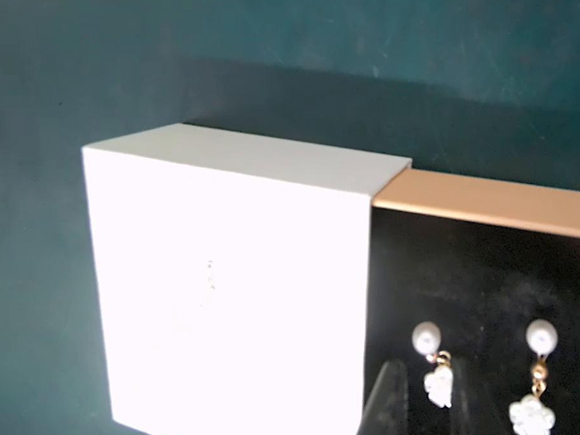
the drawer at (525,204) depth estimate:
4in
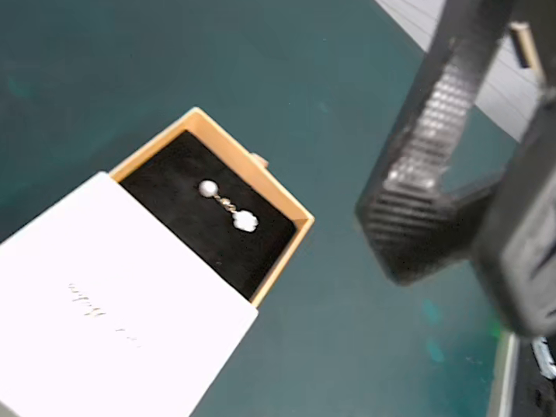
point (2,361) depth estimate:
7in
